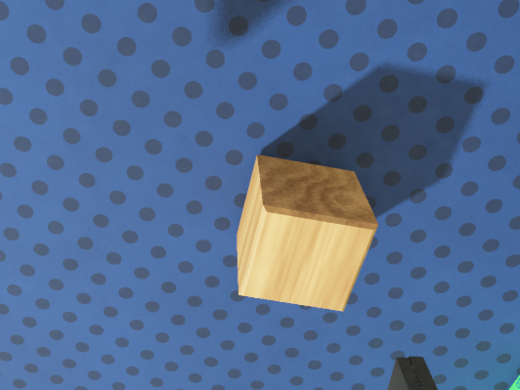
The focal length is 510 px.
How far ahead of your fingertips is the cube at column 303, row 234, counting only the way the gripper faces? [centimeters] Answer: Roughly 2.9 centimeters.
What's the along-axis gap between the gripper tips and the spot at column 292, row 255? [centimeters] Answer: Still 2.9 centimeters.
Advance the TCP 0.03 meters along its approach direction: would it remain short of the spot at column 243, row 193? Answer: yes
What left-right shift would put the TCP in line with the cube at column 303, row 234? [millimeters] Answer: Looks like 35 millimeters right.
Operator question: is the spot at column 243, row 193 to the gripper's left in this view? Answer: no
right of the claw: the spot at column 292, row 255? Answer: yes
